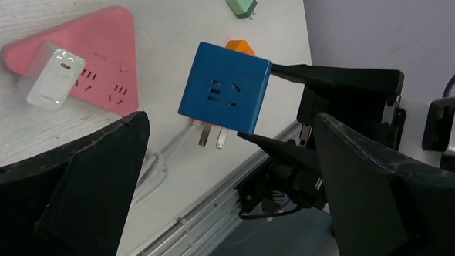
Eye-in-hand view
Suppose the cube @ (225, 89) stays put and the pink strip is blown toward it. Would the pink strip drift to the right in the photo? yes
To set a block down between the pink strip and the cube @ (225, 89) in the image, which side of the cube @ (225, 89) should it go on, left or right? left
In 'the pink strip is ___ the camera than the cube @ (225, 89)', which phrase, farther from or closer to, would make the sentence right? farther from
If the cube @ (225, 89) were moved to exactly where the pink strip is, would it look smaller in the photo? yes
